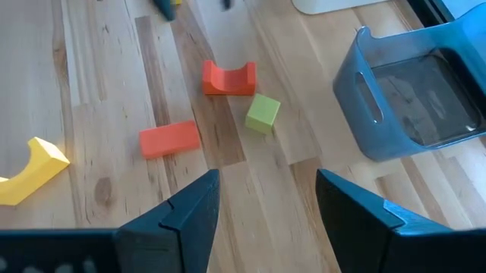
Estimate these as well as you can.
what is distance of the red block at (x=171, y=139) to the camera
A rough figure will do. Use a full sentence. The estimated depth of the red block at (x=171, y=139) from the camera is 264 millimeters.
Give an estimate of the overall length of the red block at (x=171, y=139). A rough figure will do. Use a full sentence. Based on the photo, the length of the red block at (x=171, y=139) is estimated at 62 millimeters.
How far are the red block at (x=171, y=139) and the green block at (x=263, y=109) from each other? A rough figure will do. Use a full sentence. Going straight from the red block at (x=171, y=139) to the green block at (x=263, y=109) covers 105 millimeters.
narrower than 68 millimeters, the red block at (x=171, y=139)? yep
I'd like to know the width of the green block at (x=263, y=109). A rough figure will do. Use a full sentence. The green block at (x=263, y=109) is roughly 30 millimeters across.
